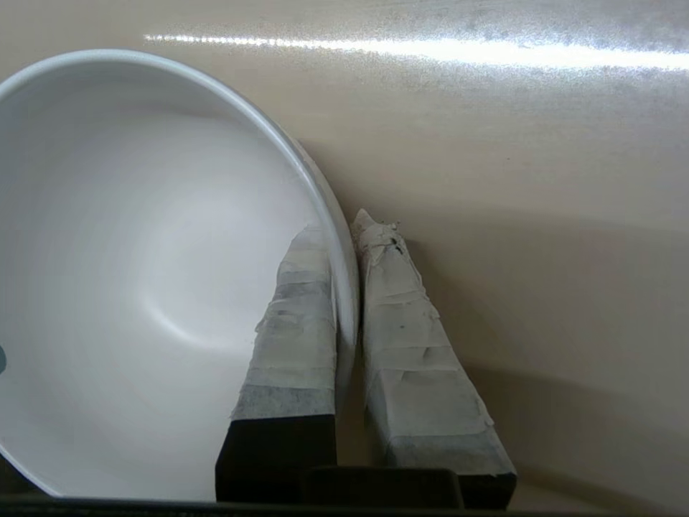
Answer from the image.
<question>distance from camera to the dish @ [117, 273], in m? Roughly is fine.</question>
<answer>0.18</answer>
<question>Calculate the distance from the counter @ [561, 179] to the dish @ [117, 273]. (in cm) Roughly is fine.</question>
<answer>17</answer>
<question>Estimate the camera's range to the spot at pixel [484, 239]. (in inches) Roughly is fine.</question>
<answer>7</answer>
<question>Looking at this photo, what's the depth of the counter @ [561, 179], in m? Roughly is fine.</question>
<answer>0.16</answer>
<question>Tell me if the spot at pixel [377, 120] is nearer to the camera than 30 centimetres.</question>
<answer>yep</answer>
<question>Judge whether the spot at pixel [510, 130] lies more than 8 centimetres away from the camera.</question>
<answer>yep</answer>
